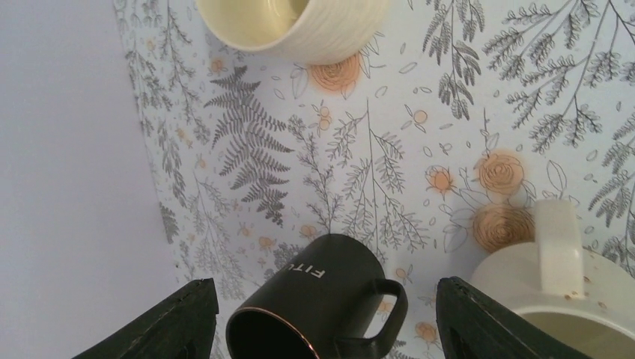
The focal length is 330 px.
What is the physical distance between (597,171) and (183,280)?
0.455 m

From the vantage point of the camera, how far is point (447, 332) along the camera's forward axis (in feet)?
0.285

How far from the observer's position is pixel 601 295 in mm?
154

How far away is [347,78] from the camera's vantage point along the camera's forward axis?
0.247m

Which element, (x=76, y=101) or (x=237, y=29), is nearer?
(x=237, y=29)

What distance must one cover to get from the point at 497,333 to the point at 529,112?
179mm

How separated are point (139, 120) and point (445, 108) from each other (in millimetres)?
345

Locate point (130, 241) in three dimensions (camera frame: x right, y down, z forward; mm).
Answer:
(-227, 77, 389)

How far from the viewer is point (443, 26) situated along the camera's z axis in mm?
206

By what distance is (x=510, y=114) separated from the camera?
0.663 ft

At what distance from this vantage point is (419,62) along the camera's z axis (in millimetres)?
219

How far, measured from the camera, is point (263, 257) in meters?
0.350

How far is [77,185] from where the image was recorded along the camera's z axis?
0.333 meters

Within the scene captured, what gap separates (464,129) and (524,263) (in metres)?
0.091

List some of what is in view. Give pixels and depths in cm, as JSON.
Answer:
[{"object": "tall black mug", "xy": [314, 288], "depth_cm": 22.2}, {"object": "cream mugs", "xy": [299, 30], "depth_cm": 16.6}]

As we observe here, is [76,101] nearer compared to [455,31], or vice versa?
[455,31]

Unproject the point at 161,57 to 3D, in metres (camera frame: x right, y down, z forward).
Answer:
(-0.165, -0.127, 0.338)

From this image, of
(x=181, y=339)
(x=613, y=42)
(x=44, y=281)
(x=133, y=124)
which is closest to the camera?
(x=181, y=339)
